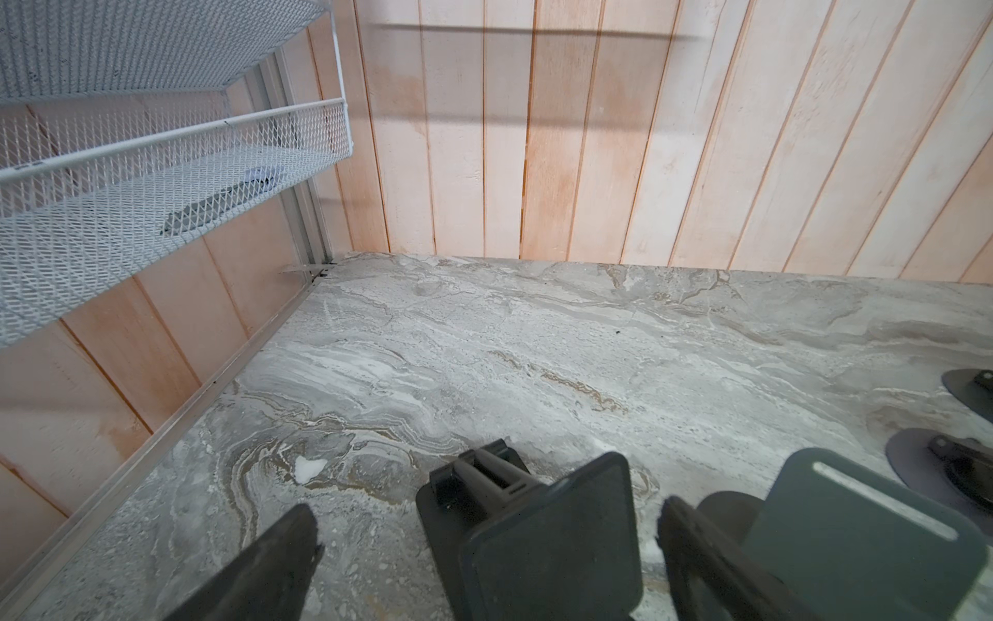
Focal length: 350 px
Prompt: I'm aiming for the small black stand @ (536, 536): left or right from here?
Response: right

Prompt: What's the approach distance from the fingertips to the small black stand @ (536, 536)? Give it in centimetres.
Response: 0.7 centimetres

